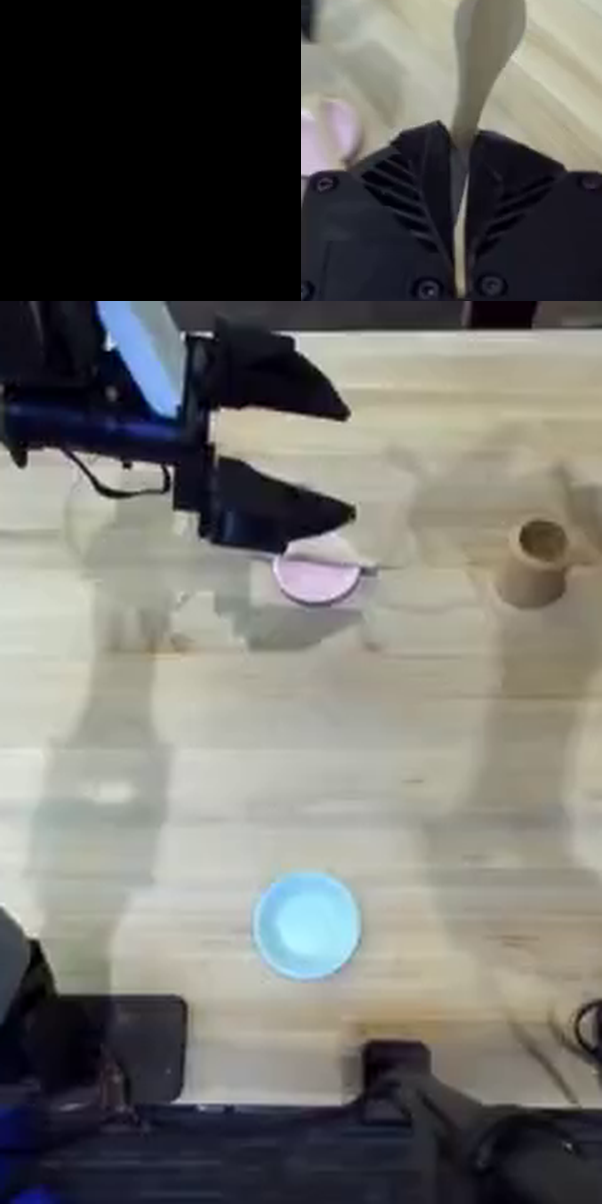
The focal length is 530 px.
Between the point at x=415, y=5 and the point at x=500, y=103, the more distant from the lens is the point at x=415, y=5.
The point at x=589, y=164 is at a depth of 0.434 m.
In camera coordinates, the point at x=434, y=75 has a depth of 0.503 m.
From the look of it, the point at x=408, y=100 is 0.497 m from the camera.
As the crow flies, the point at x=408, y=100 to the point at x=421, y=103 is 0.014 m.
The point at x=323, y=61 is at a depth of 0.539 m.
The point at x=421, y=103 appears at a camera distance of 0.493 m.
